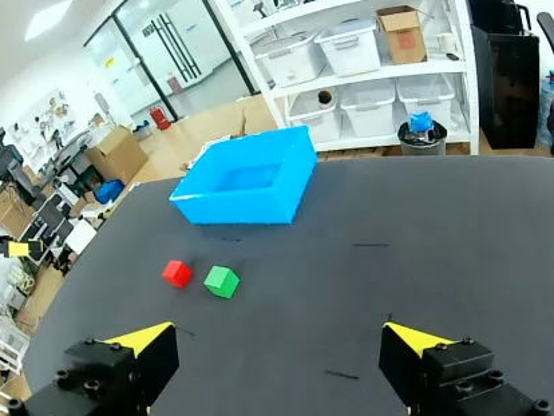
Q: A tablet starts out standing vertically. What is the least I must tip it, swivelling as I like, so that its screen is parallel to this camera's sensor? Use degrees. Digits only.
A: 37
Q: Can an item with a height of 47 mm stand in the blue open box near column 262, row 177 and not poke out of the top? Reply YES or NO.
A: YES
